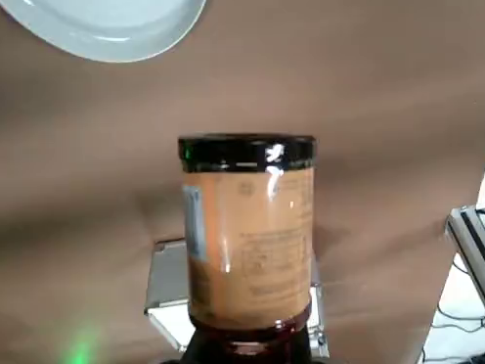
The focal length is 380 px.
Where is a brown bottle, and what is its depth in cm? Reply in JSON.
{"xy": [247, 182], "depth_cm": 10.4}
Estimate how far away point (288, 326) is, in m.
0.12
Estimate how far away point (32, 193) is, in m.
0.49
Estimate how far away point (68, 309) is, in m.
0.73
